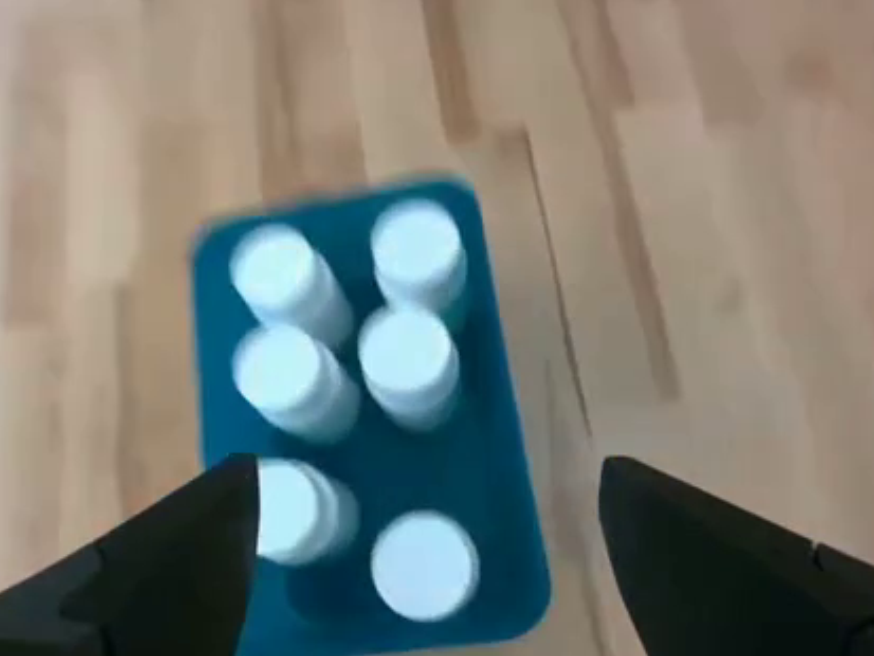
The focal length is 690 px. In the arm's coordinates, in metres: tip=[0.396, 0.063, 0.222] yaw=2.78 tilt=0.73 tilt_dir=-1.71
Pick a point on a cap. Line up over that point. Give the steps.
Cap: pixel (422, 561)
Spot straight below the gripper: (481, 560)
Offset right in the picture ≈ -0.020 m
Offset up in the picture ≈ 0.000 m
Picture right, in the arm's axes = (cos(yaw), sin(yaw)) = (cos(2.78), sin(2.78)) = (-0.935, 0.354)
Picture up, in the arm's axes = (-sin(yaw), cos(yaw)) = (-0.354, -0.935)
Move = offset right × picture right + offset up × picture up = -0.020 × (-0.935, 0.354) + 0.000 × (-0.354, -0.935) = (0.019, -0.007) m
New position = tip + move = (0.396, 0.063) + (0.019, -0.007) = (0.415, 0.056) m
Distance to move = √(0.019² + (-0.007)²) = 0.02025 m
Lined up already (within 0.02 m)? 0.02025 ≥ 0.02, so no
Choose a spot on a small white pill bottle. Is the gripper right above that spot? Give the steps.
Small white pill bottle: pixel (409, 352)
Spot straight below the gripper: (481, 560)
Offset right in the picture ≈ -0.022 m
Offset up in the picture ≈ 0.077 m
Picture right, in the arm's axes = (cos(yaw), sin(yaw)) = (cos(2.78), sin(2.78)) = (-0.935, 0.354)
Picture up, in the arm's axes = (-sin(yaw), cos(yaw)) = (-0.354, -0.935)
Move = offset right × picture right + offset up × picture up = -0.022 × (-0.935, 0.354) + 0.077 × (-0.354, -0.935) = (-0.007, -0.080) m
New position = tip + move = (0.396, 0.063) + (-0.007, -0.080) = (0.389, -0.017) m
Distance to move = √((-0.007)² + (-0.080)²) = 0.080 m
Lined up (within 0.02 m)? 0.080 ≥ 0.02, so no
